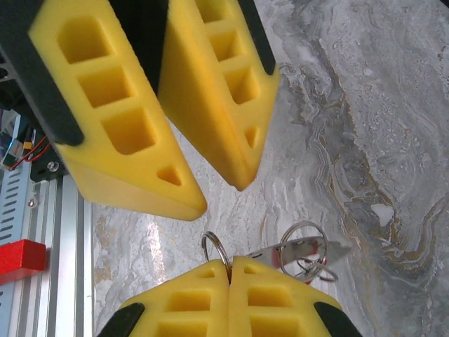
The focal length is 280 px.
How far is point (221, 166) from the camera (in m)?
0.095
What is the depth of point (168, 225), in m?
0.289
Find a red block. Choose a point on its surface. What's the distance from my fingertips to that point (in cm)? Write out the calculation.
Where the fingertips would meet: pixel (228, 272), depth ≈ 9.3 cm
Red block: pixel (22, 258), depth ≈ 27.0 cm
Forward = object depth - fingertip depth = 27.0 - 9.3 = 17.7 cm
Right of the fingertips ≈ -20.3 cm
Down from the fingertips ≈ 5.3 cm
Total distance = √(forward² + right² + down²) = √(17.7² + (-20.3)² + 5.3²) = 27.4 cm
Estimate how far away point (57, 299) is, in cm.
27.5
